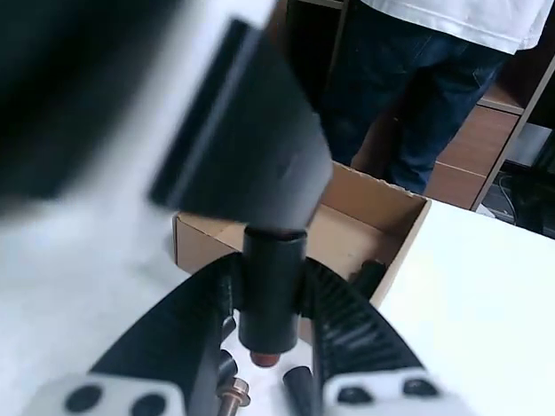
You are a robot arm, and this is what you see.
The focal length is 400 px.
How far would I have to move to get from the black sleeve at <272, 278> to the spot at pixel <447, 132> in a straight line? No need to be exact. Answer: Approximately 89 cm
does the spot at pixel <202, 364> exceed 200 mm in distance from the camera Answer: Nope
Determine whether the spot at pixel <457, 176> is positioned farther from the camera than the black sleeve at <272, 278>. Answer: Yep
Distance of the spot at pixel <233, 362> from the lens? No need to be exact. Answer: Approximately 24 cm
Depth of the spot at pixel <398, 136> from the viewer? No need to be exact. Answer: Approximately 100 cm
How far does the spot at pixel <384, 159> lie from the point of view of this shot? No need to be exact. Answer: Approximately 113 cm
